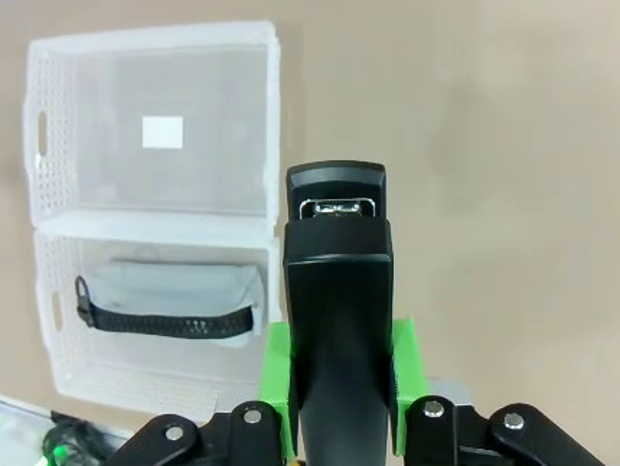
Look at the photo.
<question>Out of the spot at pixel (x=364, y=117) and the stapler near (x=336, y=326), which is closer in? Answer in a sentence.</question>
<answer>The stapler near (x=336, y=326) is in front.</answer>
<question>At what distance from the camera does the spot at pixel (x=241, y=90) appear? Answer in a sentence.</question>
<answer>It's 54.9 cm away.</answer>
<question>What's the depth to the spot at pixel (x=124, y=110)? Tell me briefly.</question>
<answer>Looks like 57.5 cm.</answer>
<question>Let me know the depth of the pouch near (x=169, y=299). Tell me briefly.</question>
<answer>Approximately 58.3 cm.</answer>
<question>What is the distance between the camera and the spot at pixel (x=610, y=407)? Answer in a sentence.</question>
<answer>The spot at pixel (x=610, y=407) sits about 56.2 cm away.</answer>
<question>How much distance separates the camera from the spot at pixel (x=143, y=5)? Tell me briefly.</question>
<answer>54.6 cm.</answer>
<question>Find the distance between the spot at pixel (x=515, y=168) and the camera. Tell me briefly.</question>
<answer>Roughly 52.3 cm from the viewpoint.</answer>
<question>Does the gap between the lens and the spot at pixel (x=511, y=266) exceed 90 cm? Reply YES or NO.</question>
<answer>NO</answer>
